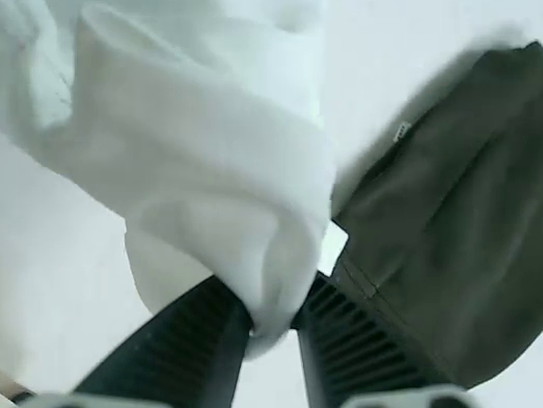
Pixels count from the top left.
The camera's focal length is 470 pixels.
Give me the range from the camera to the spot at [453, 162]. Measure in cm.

Estimated at 24.8 cm.

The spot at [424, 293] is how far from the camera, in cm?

Estimated at 25.5 cm.

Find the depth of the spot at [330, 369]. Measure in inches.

Somewhere near 3.6 in.

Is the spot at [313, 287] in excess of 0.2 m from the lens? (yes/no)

No.

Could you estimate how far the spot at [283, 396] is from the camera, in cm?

Roughly 27.7 cm.

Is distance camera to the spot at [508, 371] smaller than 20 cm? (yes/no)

No.

